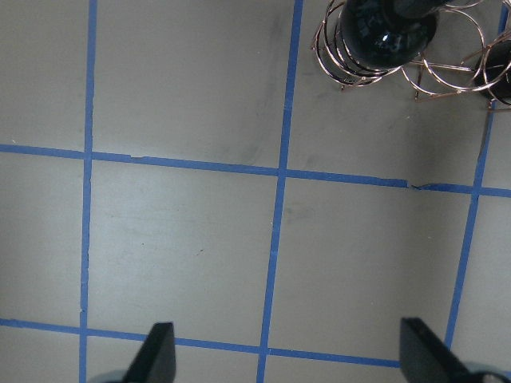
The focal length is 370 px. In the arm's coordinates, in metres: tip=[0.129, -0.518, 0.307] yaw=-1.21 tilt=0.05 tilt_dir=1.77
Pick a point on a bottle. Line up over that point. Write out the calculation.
Bottle: at (384, 33)
Going straight down, the gripper lands at: (279, 217)
Offset right in the image ≈ 0.076 m
Offset up in the image ≈ 0.163 m
Image right, in the arm's axes = (cos(yaw), sin(yaw)) = (cos(-1.21), sin(-1.21)) = (0.353, -0.936)
Image up, in the arm's axes = (-sin(yaw), cos(yaw)) = (0.936, 0.353)
Move = offset right · image right + offset up · image up = 0.076 · (0.353, -0.936) + 0.163 · (0.936, 0.353) = (0.179, -0.014) m
Goal = tip + move = (0.129, -0.518) + (0.179, -0.014) = (0.308, -0.532) m
Distance to move = √(0.179² + (-0.014)²) = 0.180 m
Lined up already (within 0.02 m)? 0.180 ≥ 0.02, so no
